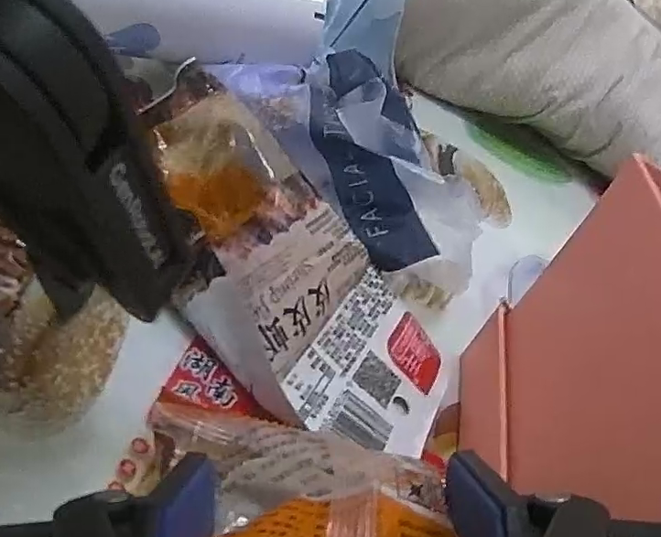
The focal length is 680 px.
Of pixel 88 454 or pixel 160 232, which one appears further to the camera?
pixel 88 454

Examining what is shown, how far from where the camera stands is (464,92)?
52.5 cm

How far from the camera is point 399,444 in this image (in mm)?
236

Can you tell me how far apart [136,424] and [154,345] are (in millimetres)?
34

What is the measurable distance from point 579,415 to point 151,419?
12.8 cm

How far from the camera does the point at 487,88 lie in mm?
521

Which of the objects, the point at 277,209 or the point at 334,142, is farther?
the point at 334,142

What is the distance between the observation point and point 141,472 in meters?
0.185

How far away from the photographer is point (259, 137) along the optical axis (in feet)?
0.834

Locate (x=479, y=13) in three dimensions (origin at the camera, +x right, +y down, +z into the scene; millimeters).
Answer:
(114, -198, 491)

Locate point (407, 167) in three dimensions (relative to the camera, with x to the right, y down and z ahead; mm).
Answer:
(33, -43, 289)

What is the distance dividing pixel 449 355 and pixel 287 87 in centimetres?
14.4

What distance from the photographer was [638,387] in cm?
16.6

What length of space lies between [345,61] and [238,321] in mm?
175

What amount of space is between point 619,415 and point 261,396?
0.374ft

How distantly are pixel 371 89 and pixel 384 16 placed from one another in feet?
0.315

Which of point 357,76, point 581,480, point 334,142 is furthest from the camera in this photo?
point 357,76

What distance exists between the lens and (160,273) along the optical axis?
0.462ft

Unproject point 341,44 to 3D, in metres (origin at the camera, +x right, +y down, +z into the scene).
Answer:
(0.006, -0.125, 0.364)

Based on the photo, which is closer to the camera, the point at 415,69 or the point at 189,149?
the point at 189,149

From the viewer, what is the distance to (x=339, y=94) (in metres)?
0.323

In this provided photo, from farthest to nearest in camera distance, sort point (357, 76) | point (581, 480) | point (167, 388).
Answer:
point (357, 76) > point (167, 388) > point (581, 480)

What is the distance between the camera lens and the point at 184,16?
30.8 centimetres
